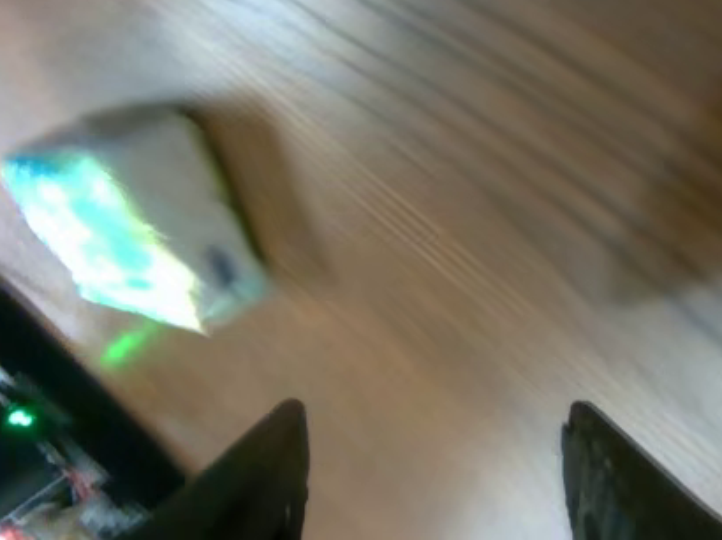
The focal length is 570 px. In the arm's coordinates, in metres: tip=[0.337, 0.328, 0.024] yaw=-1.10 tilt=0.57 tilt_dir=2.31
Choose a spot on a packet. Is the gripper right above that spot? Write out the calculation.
Packet: at (139, 236)
Spot straight below the gripper: (519, 315)
Error right in the image: about -0.093 m
Error up in the image: about 0.000 m
Image right, in the arm's axes = (cos(yaw), sin(yaw)) = (cos(-1.10), sin(-1.10)) = (0.454, -0.891)
Image up, in the arm's axes = (-sin(yaw), cos(yaw)) = (0.891, 0.454)
Move = error right * image right + error up * image up = -0.093 * (0.454, -0.891) + 0.000 * (0.891, 0.454) = (-0.042, 0.083) m
Goal = tip + move = (0.337, 0.328) + (-0.042, 0.083) = (0.295, 0.411) m
Length of the move = sqrt((-0.042)^2 + 0.083^2) = 0.093 m
Lined up (within 0.02 m)? 0.093 >= 0.02, so no
